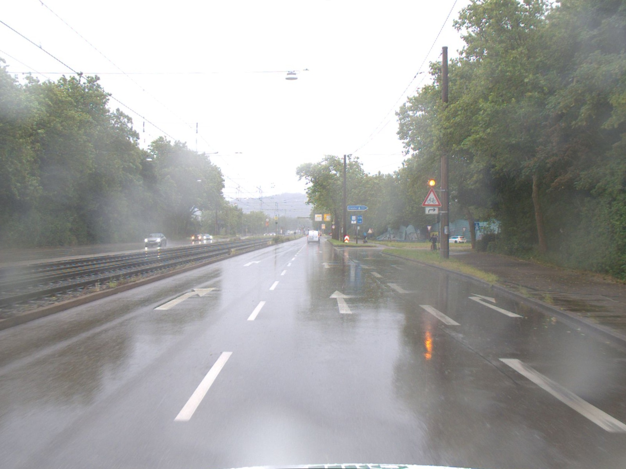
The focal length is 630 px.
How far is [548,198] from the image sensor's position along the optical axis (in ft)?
103

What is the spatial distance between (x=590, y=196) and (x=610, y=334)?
17.1 meters

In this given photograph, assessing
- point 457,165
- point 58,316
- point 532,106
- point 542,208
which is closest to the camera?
point 58,316

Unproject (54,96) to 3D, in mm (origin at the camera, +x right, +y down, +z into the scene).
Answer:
(-24856, -12681, 61259)

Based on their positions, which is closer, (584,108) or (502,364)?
(502,364)

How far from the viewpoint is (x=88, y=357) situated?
7989mm

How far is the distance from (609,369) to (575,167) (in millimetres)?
18977

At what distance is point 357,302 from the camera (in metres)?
77.2

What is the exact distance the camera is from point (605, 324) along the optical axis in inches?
422

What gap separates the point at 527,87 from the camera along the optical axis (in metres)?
28.7

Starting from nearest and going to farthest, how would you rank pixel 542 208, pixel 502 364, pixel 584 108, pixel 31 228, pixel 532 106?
pixel 502 364 → pixel 584 108 → pixel 532 106 → pixel 542 208 → pixel 31 228

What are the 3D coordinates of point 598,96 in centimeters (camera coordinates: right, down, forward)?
(1062, -490, 2328)

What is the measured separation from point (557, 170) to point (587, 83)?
366 centimetres

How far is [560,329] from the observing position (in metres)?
10.8

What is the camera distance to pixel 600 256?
2206 cm

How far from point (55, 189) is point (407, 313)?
42.0 meters

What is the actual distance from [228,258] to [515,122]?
1696 centimetres

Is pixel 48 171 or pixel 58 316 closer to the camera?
pixel 58 316

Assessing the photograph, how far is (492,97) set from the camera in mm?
28314

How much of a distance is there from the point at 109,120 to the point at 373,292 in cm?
3705

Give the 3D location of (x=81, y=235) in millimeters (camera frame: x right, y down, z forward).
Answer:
(-25747, 115, 70750)

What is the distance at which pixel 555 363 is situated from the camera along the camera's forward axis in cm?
779

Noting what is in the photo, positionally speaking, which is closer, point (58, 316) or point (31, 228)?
point (58, 316)
